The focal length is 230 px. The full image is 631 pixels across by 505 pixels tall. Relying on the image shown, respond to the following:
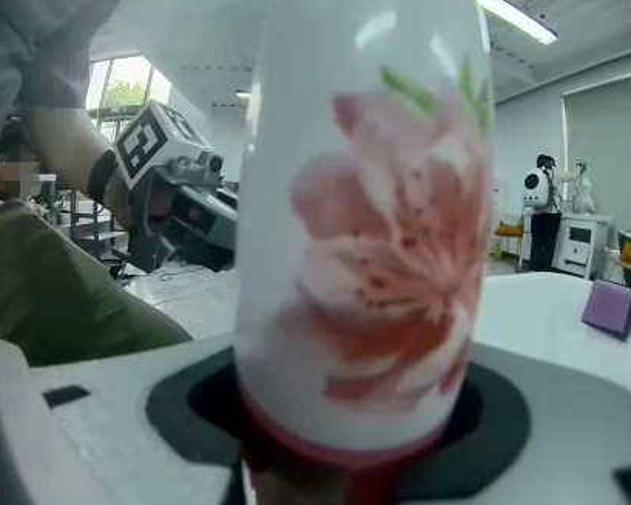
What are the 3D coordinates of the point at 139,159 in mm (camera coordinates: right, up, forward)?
(-200, 95, 219)

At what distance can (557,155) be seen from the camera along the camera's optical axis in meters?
1.944

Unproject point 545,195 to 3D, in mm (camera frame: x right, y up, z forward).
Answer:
(2419, 524, 1719)

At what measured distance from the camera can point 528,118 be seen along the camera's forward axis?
7.342 ft

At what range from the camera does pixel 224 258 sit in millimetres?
280

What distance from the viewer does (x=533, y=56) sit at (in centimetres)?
149.3

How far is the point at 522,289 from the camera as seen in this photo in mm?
423

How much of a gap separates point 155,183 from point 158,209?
0.094 feet

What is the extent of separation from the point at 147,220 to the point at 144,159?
0.066 meters

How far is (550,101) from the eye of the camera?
71.86 inches

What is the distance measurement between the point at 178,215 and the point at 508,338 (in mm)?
594

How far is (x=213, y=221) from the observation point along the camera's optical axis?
235 millimetres

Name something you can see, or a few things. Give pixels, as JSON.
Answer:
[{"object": "bottle", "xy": [367, 210]}]

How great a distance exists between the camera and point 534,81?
5.812ft

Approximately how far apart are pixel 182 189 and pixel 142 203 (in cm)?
5.3
